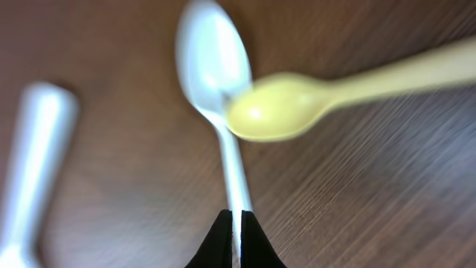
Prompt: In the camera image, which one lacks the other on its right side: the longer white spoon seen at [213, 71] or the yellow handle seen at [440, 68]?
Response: the yellow handle

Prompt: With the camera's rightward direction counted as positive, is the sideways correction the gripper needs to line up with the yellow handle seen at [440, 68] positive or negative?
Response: positive

